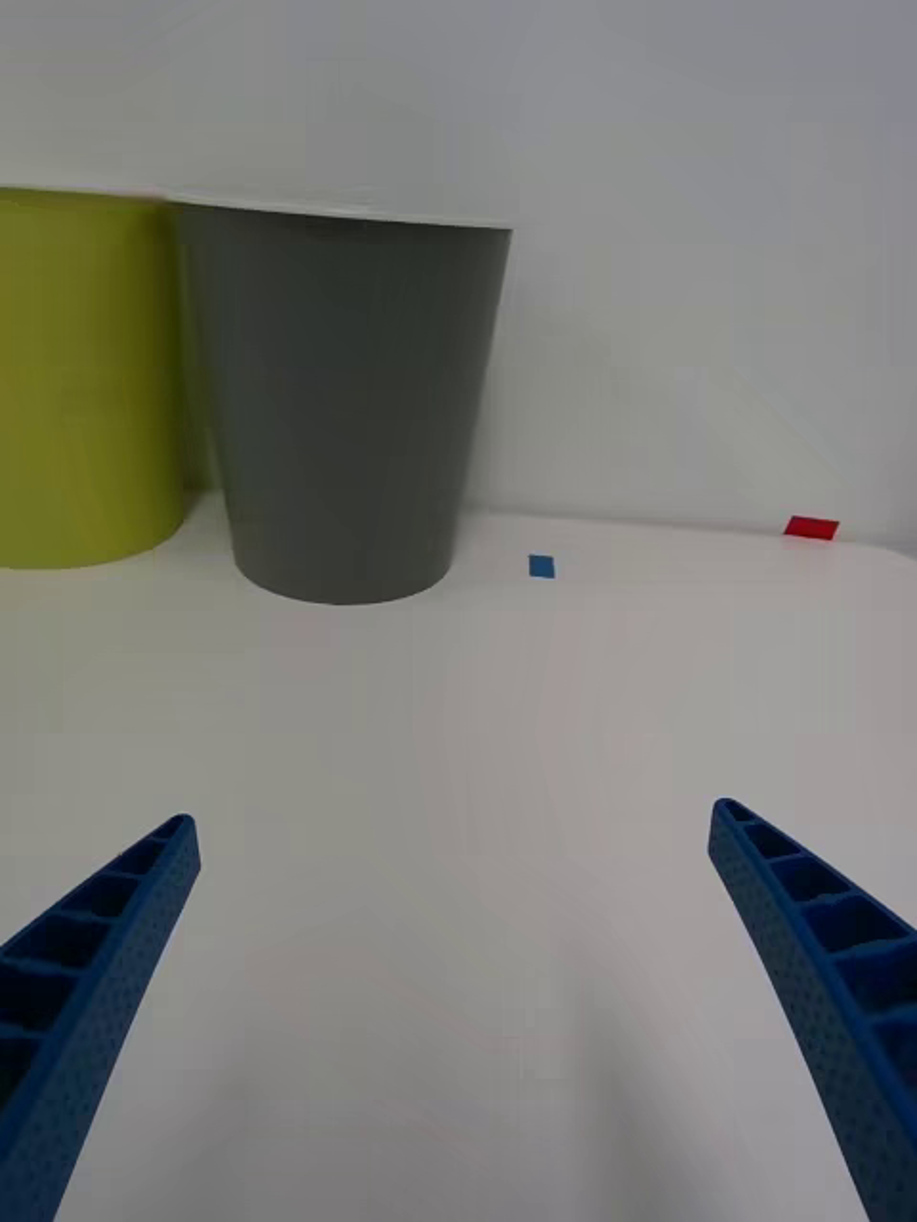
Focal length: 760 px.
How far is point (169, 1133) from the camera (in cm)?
21.1
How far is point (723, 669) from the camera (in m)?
0.46
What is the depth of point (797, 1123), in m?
0.23
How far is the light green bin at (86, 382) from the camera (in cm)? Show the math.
Actual size ≈ 22.9 cm
Edges: (91, 195), (91, 564)
Size in the image = 564 − 195 = 369 px
Distance = focal length × actual size ÷ size in the image = 760 × 22.9 ÷ 369 = 47.2 cm
